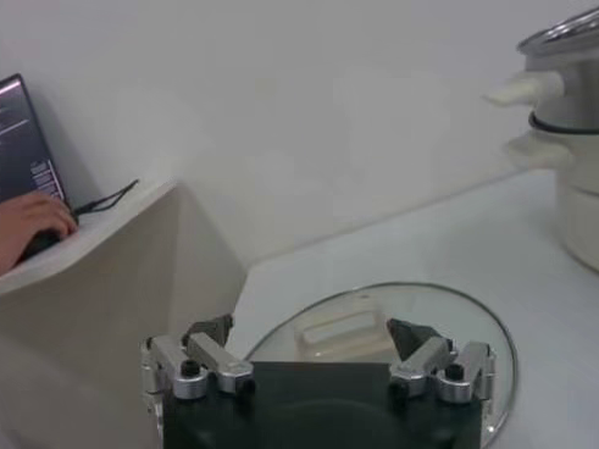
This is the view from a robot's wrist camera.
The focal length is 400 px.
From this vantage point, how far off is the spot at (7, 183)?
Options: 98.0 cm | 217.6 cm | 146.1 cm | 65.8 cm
65.8 cm
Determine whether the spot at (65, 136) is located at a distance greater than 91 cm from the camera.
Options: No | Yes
No
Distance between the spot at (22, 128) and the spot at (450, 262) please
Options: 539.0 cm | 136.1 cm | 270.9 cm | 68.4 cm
68.4 cm
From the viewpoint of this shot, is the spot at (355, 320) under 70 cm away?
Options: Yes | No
Yes
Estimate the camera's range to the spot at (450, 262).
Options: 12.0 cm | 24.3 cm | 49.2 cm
49.2 cm
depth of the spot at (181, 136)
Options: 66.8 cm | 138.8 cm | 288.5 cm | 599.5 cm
66.8 cm
